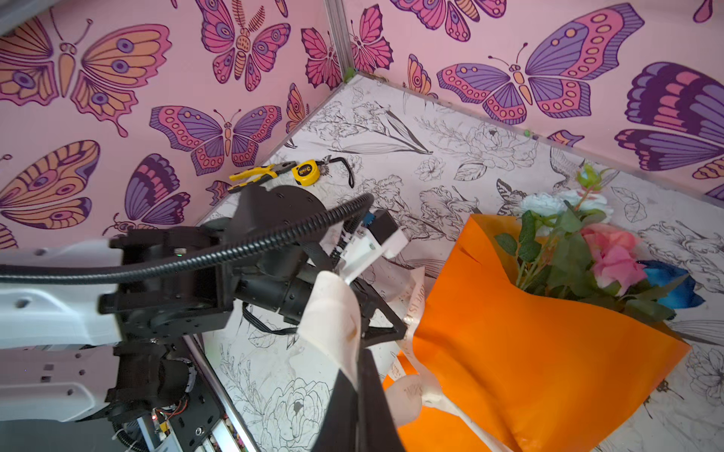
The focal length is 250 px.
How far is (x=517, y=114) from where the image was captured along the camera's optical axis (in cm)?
54.7

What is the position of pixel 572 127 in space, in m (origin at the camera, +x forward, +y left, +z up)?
(0.492, -0.421, 0.168)

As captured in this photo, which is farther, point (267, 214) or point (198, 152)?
point (198, 152)

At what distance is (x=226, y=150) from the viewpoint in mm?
634

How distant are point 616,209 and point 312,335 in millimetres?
568

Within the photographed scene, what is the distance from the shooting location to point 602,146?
481 mm

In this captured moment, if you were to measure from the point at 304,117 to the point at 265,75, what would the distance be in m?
0.170

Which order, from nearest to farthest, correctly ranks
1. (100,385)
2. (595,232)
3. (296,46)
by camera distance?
(100,385) → (595,232) → (296,46)

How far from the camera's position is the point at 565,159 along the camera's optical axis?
1.595 feet

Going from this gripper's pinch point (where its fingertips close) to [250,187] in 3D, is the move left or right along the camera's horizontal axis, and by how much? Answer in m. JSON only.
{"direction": "left", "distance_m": 0.080}

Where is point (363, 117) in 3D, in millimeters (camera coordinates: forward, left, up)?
(655, -20, 247)

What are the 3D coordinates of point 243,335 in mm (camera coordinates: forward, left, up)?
(457, 200, -193)

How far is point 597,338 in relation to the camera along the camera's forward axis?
12.01 inches

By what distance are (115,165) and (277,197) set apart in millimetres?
490

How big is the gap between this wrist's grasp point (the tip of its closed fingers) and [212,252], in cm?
10.7

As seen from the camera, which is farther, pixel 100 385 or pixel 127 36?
pixel 127 36

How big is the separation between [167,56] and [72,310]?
0.486 m

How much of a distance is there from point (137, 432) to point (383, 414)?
1.859ft

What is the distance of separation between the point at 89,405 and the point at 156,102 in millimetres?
460

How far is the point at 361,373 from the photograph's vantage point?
7.9 cm

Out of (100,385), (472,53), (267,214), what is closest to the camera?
(267,214)

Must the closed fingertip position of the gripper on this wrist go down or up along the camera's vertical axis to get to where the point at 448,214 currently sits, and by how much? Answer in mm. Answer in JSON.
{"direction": "up", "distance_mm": 60}

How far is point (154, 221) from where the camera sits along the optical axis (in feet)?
1.926

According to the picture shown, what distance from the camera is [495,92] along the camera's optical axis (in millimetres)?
546

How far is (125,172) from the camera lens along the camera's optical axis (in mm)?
501

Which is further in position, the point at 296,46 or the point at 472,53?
the point at 296,46

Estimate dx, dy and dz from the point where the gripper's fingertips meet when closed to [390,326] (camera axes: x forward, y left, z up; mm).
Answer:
(291, -53, -100)
